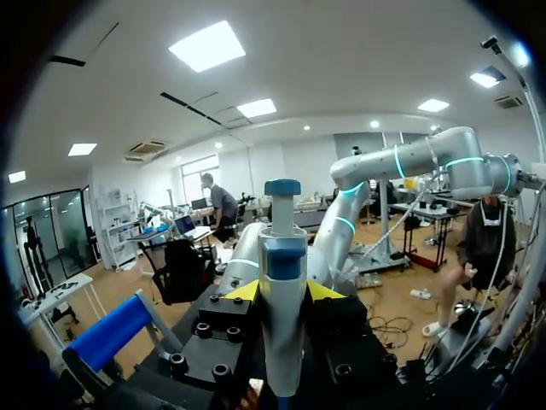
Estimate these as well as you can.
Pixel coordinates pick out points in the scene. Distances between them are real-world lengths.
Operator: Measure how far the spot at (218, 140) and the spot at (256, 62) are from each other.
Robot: about 2.81 m
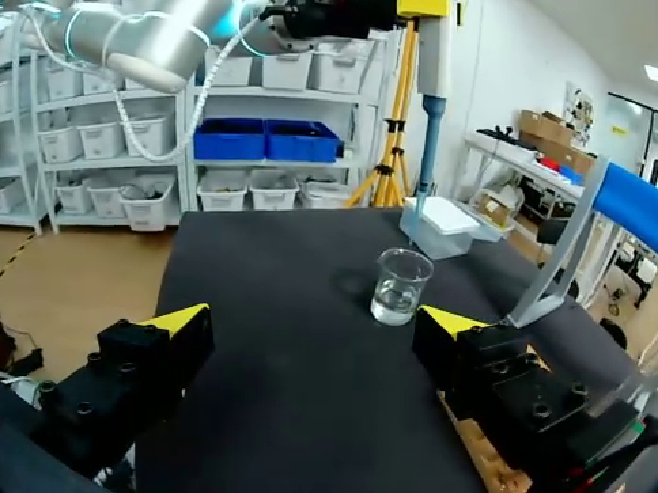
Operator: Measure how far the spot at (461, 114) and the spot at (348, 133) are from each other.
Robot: about 1.21 m
